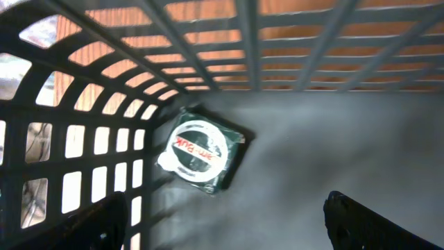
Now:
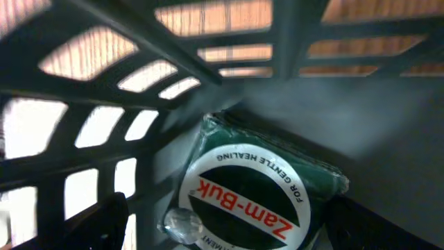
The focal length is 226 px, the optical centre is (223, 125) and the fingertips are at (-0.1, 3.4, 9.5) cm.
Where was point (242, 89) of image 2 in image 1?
[199, 97]
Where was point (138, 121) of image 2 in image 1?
[148, 110]
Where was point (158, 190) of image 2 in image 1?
[154, 150]
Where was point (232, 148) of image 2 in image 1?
[193, 122]
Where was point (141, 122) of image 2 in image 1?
[149, 110]
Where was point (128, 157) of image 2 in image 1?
[142, 128]
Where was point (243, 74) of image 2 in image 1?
[197, 89]
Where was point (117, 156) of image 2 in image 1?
[137, 126]
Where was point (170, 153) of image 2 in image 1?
[162, 131]
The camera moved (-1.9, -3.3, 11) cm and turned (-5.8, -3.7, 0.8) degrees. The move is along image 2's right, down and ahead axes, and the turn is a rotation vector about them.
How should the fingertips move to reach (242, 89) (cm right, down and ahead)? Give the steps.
In image 1: (199, 97)
Lens distortion: small
Corrected for the turn = (199, 97) rotated by (5.8, 3.7, -0.8) degrees = (213, 74)
Parallax in x = 213 - 242 = -29 px
Pixels from centre = 213 - 223 = -10 px
Depth = (focal length * move right - pixels from centre * move ahead) / parallax = (226 * (-1.9) - (-10) * 11) / (-29) = (-429.4 - (-110)) / (-29) = -319.4 / (-29) = 11.0 cm
Right of the camera = (x - centre x) * depth / focal length = (242 - 223) * 11.0 / 226 = 0.9 cm
Down from the camera = (y - centre y) * depth / focal length = (89 - 125) * 11.0 / 226 = -1.8 cm
Offset = (right, down, depth) - fingertips = (0.9, -1.8, 11.0) - (-0.1, 3.4, 9.5) = (1.0, -5.2, 1.5) cm
Is that point where the fingertips would close? no
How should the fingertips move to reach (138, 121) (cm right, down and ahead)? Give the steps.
In image 1: (148, 110)
Lens distortion: small
Corrected for the turn = (148, 110) rotated by (5.8, 3.7, -0.8) degrees = (163, 88)
Parallax in y = 88 - 121 = -33 px
Pixels from centre = 88 - 125 = -37 px
Depth = (focal length * move down - pixels from centre * move ahead) / parallax = (226 * (-3.3) - (-37) * 11) / (-33) = (-745.8 - (-407)) / (-33) = -338.8 / (-33) = 10.3 cm
Right of the camera = (x - centre x) * depth / focal length = (138 - 223) * 10.3 / 226 = -3.9 cm
Down from the camera = (y - centre y) * depth / focal length = (121 - 125) * 10.3 / 226 = -0.2 cm
Offset = (right, down, depth) - fingertips = (-3.9, -0.2, 10.3) - (-0.1, 3.4, 9.5) = (-3.8, -3.6, 0.8) cm
Is that point where the fingertips would close? no
